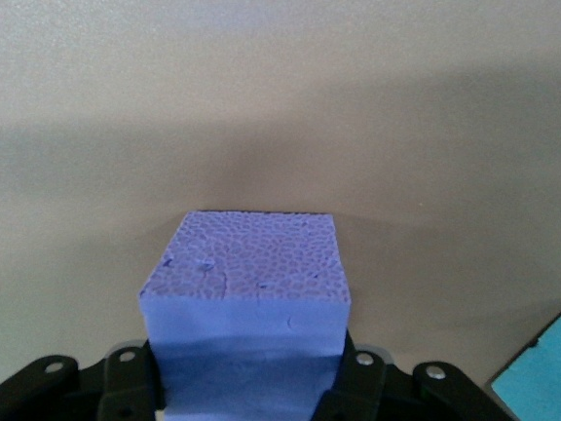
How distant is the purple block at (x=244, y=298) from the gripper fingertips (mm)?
About 66 mm.
